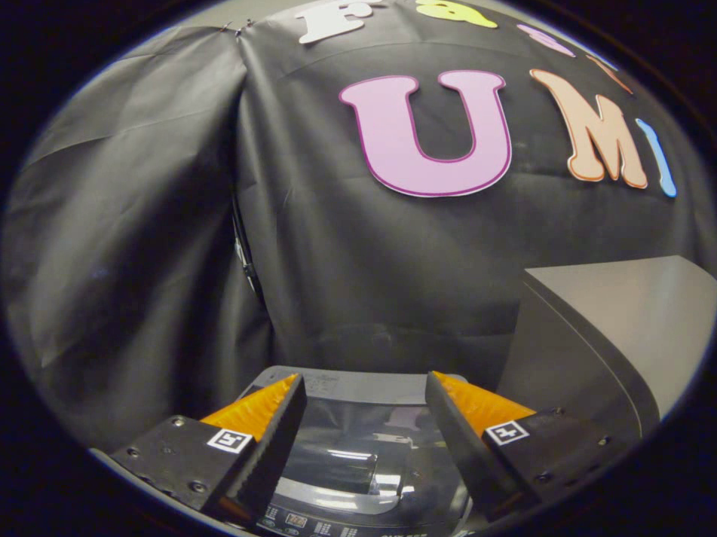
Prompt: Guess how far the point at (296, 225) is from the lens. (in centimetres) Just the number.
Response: 46.5

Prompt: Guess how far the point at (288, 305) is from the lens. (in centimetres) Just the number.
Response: 50.6

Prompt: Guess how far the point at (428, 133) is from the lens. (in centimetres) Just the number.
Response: 36.3

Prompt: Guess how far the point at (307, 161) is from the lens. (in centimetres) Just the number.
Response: 43.4

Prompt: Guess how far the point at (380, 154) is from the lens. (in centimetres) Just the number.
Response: 38.5

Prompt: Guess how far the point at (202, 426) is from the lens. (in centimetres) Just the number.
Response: 6.5

